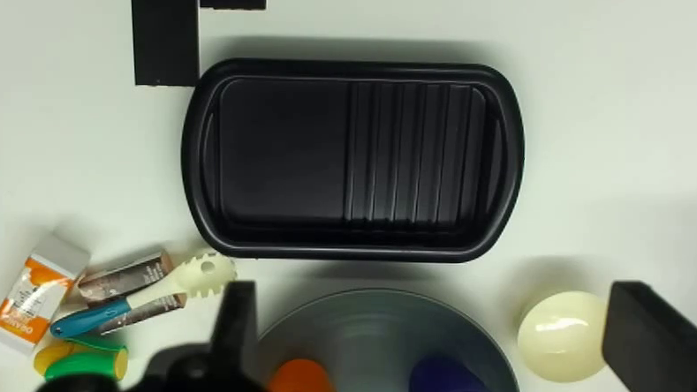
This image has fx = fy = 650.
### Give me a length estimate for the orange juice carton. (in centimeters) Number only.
9.1

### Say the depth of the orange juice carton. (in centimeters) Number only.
49.6

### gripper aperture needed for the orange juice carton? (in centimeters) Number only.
3.8

